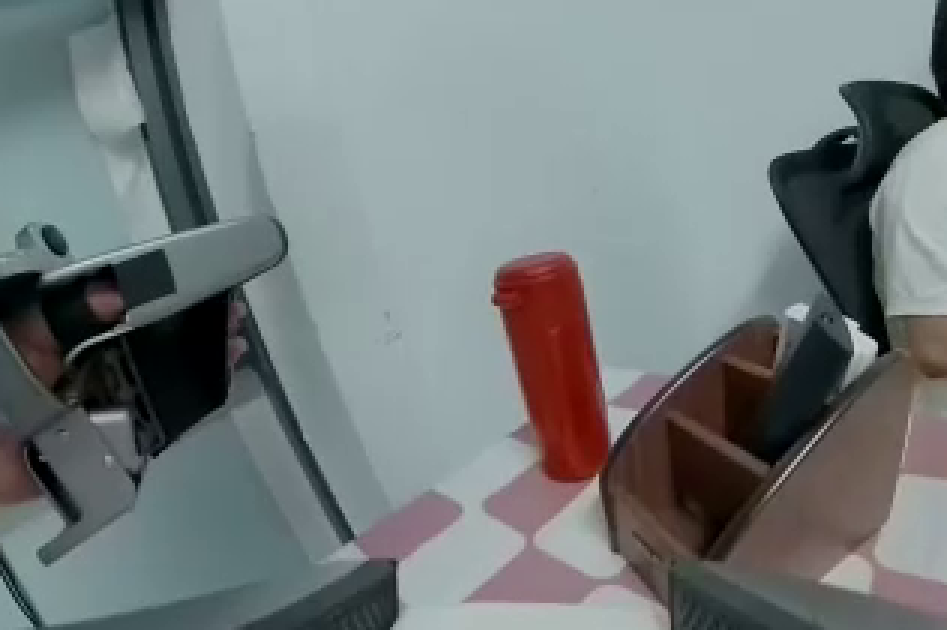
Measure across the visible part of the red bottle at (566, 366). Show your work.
Actual span ≈ 5.8 cm
Opposite edges: (521, 378), (596, 359)
Apparent span = √((596 − 521)² + (378 − 359)²) = 77 px
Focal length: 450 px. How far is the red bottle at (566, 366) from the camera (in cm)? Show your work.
Depth = focal length × actual span / apparent span = 450 × 5.8 / 77 = 33.9 cm
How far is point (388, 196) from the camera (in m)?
0.574
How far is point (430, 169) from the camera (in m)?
0.623
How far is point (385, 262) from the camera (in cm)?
57.7
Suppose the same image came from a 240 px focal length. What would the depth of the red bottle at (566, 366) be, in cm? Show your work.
Depth = focal length × actual span / apparent span = 240 × 5.8 / 77 = 18.1 cm
